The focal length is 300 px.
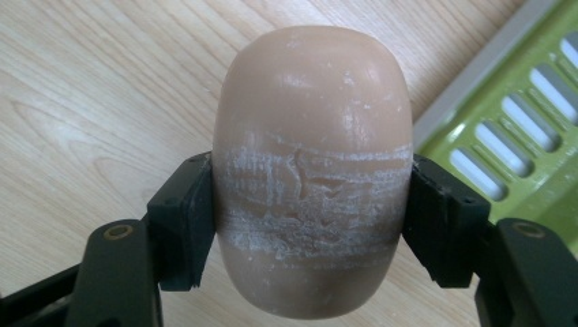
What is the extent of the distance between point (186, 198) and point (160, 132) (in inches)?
3.97

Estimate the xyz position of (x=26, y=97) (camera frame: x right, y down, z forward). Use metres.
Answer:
(-0.131, -0.033, 0.147)

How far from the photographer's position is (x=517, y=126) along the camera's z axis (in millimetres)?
148

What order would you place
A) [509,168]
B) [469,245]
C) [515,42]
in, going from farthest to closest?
[509,168] > [515,42] > [469,245]

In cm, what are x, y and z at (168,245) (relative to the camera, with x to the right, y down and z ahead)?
(-2.6, 1.8, 6.4)

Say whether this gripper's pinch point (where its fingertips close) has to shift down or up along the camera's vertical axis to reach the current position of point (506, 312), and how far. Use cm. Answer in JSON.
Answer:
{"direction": "down", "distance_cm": 2.4}

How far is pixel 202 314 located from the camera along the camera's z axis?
0.611 feet

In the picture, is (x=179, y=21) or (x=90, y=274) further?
(x=179, y=21)

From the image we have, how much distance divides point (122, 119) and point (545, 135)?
0.709 ft

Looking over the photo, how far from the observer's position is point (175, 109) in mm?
148

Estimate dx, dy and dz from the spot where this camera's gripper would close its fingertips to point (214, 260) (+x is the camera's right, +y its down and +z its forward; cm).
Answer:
(-5.3, 5.1, 6.3)

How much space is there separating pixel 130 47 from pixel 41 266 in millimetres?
142

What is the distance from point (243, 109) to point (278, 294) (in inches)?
1.90

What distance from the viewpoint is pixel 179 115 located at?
0.149m

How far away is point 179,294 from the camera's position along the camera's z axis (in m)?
0.182

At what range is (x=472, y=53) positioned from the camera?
14.0 cm

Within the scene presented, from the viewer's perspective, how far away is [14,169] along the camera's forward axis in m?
0.158

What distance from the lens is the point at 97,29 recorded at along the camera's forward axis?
138mm

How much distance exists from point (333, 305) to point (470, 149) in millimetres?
119

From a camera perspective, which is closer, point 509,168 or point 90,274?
point 90,274

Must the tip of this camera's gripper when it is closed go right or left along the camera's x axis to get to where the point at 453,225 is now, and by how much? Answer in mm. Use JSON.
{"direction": "right", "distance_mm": 28}

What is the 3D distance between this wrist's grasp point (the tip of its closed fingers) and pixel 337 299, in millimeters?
45

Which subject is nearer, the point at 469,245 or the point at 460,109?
the point at 469,245

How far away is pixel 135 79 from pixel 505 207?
204 millimetres

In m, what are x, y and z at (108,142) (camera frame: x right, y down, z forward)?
(-0.094, -0.011, 0.153)

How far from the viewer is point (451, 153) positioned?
0.153 m

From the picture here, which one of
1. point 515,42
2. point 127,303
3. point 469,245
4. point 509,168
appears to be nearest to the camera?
point 127,303
